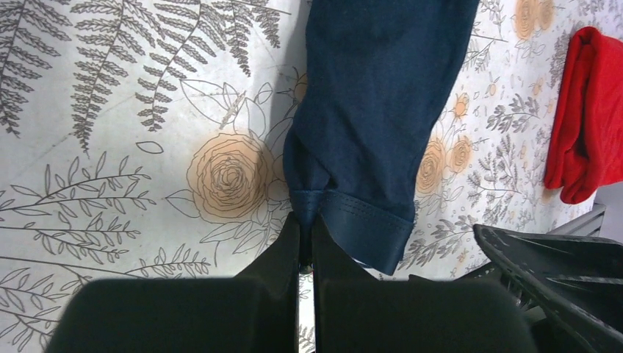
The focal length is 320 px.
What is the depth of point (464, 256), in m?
0.288
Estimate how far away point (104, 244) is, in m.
0.116
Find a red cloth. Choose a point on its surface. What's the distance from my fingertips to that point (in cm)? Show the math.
Where the fingertips would meet: at (308, 219), depth ≈ 14.9 cm
Red cloth: at (585, 157), depth ≈ 34.8 cm
Forward = object depth - fingertip depth = 34.8 - 14.9 = 19.9 cm
Right of the fingertips ≈ 30.6 cm
Down from the fingertips ≈ -4.4 cm
Total distance = sqrt(forward^2 + right^2 + down^2) = sqrt(19.9^2 + 30.6^2 + (-4.4)^2) = 36.8 cm
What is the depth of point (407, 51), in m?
0.165
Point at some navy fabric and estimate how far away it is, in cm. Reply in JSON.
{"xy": [388, 44], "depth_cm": 15.6}
